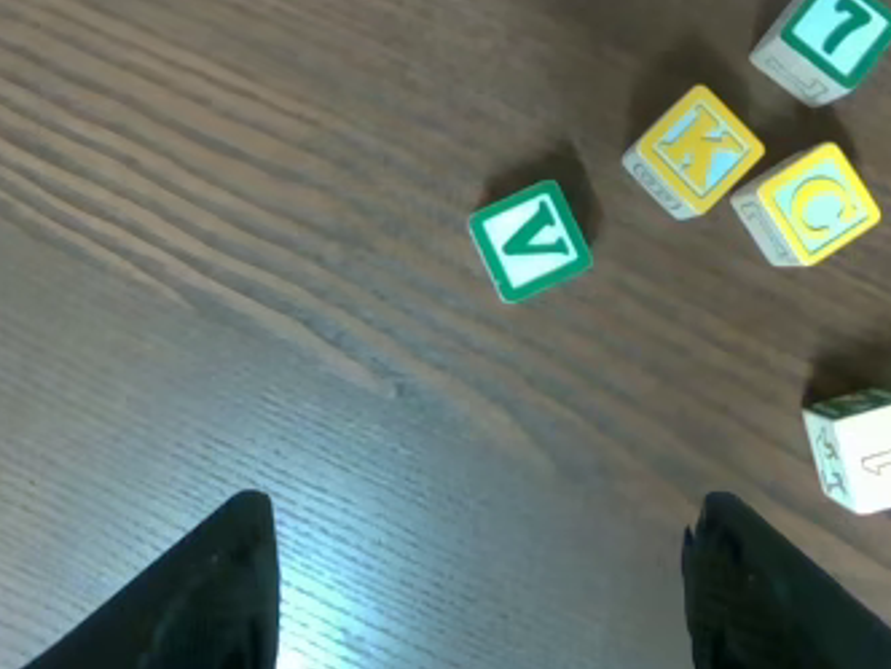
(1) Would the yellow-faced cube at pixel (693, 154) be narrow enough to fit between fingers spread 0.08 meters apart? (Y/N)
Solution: Y
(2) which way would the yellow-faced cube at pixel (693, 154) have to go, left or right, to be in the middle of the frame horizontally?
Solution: left
